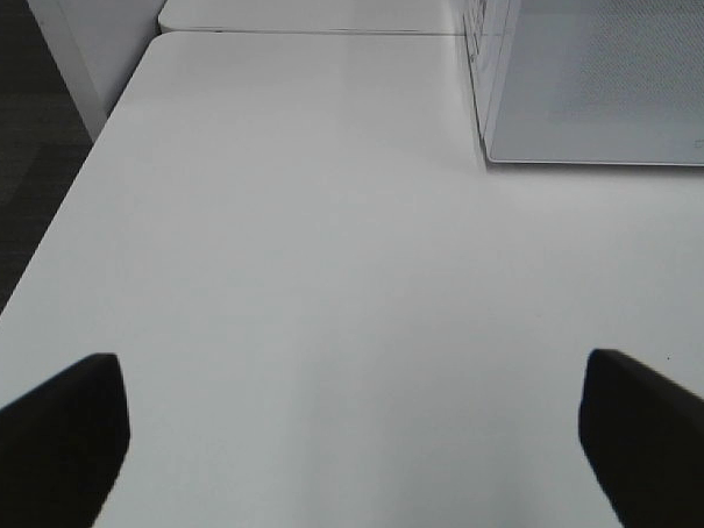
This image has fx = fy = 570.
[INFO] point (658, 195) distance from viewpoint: 49 cm.
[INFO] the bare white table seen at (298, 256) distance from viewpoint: 46 cm.
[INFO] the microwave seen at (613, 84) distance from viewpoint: 44 cm.
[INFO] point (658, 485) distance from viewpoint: 10 cm.
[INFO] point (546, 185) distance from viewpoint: 51 cm.
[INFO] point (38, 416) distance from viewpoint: 9 cm.
